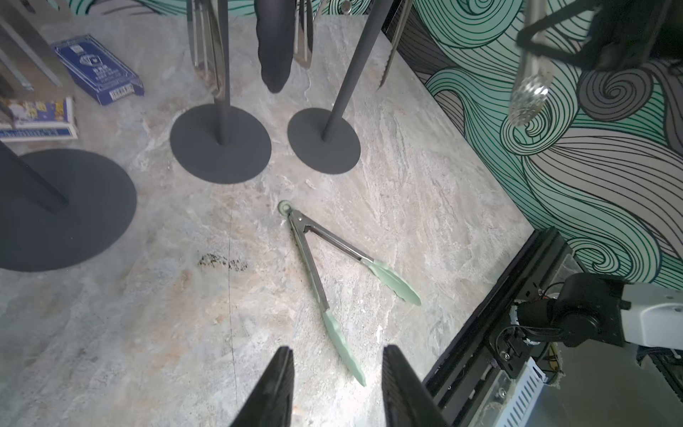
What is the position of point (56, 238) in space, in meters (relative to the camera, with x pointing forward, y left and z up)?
(0.255, 0.300, -0.021)

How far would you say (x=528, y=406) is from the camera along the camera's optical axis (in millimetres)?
384

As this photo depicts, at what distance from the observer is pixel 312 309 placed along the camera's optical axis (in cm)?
32.5

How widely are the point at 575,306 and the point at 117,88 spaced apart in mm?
708

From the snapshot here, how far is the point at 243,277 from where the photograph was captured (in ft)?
1.014

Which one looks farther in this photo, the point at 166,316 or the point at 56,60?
the point at 56,60

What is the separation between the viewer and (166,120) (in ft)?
1.158

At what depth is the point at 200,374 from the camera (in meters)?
0.256

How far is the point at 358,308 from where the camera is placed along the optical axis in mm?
348

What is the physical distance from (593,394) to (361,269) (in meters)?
0.502

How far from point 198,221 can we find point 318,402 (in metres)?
0.260

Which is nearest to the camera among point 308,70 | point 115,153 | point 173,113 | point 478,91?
point 115,153

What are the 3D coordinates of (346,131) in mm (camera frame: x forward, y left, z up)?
(476, -19, 160)

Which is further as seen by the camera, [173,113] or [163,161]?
[173,113]

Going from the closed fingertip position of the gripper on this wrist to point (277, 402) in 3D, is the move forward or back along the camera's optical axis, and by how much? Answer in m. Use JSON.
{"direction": "back", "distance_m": 0.027}

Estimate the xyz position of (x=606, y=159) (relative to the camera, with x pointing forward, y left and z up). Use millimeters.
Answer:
(502, -566, 116)

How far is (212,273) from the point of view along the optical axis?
0.298 meters

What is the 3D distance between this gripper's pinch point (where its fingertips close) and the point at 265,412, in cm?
3.8

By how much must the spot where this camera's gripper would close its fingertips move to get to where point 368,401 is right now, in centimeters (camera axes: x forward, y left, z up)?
(21.1, -4.0, -16.9)

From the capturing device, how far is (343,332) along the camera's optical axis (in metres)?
0.328

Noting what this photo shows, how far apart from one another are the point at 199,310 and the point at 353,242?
225mm

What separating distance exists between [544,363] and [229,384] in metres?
0.524

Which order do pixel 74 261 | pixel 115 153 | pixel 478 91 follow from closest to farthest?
1. pixel 74 261
2. pixel 115 153
3. pixel 478 91

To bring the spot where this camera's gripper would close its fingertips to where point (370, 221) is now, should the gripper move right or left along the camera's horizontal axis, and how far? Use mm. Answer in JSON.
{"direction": "right", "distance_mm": 57}

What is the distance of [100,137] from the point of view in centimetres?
31.1

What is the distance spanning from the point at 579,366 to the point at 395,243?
0.429 meters

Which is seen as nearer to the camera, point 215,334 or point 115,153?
point 215,334
